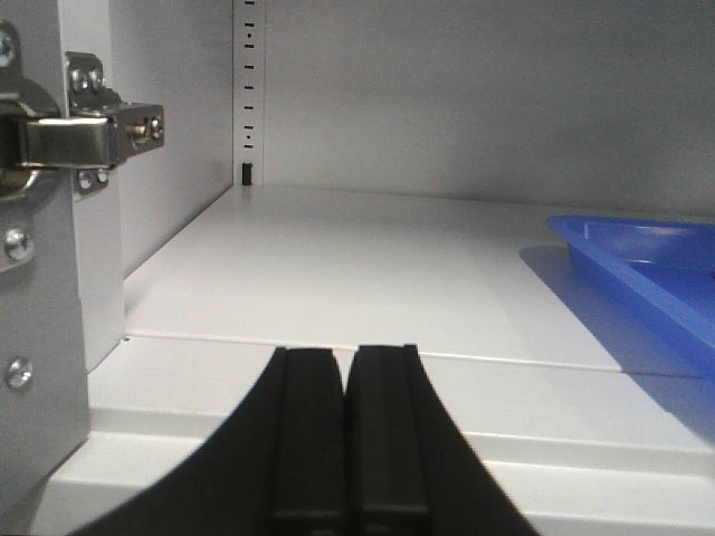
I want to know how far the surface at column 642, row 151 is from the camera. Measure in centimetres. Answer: Depth: 57.3 centimetres.
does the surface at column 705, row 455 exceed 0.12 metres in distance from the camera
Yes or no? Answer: yes
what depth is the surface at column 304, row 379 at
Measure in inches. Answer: It's roughly 4.0 inches from the lens.
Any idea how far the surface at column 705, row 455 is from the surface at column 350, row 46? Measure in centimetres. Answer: That's roughly 46.0 centimetres.
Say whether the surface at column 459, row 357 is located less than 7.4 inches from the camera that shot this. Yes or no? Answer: no
